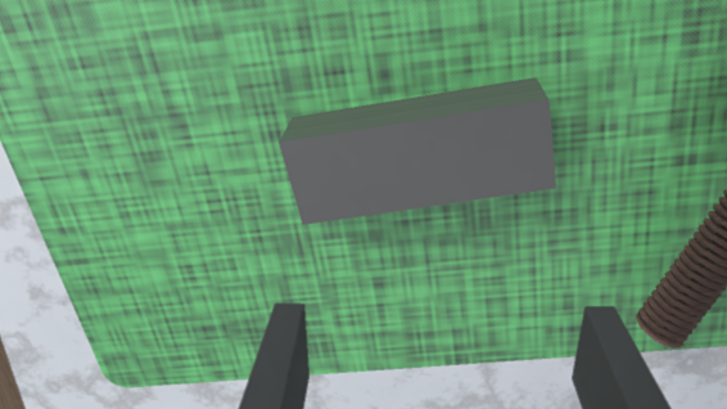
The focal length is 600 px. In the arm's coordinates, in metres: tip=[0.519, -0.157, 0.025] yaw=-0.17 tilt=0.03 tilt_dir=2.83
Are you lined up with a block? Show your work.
Block: pixel (420, 152)
Spot straight below the gripper: (433, 155)
Offset right in the picture ≈ -0.004 m
Offset up in the picture ≈ 0.001 m
Picture right, in the arm's axes = (cos(yaw), sin(yaw)) = (cos(-0.17), sin(-0.17)) = (0.986, -0.169)
Picture up, in the arm's axes = (-sin(yaw), cos(yaw)) = (0.169, 0.986)
Move = offset right × picture right + offset up × picture up = -0.004 × (0.986, -0.169) + 0.001 × (0.169, 0.986) = (-0.004, 0.002) m
Target = tip + move = (0.519, -0.157) + (-0.004, 0.002) = (0.515, -0.155) m
Distance to move = √((-0.004)² + 0.002²) = 0.004 m
Lined up (within 0.02 m)? 0.004 < 0.02, so yes
